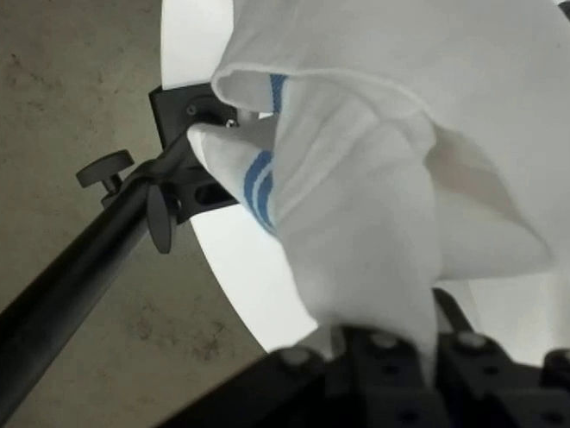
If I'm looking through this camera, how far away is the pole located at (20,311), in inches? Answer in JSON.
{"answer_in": 9.8}
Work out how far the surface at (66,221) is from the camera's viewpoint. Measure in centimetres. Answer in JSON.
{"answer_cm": 149.5}
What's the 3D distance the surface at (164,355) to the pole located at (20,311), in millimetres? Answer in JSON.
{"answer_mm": 1427}
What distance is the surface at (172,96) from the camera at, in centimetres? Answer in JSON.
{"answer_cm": 57.6}
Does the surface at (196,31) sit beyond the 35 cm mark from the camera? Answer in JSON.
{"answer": true}
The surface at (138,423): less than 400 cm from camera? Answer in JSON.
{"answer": true}
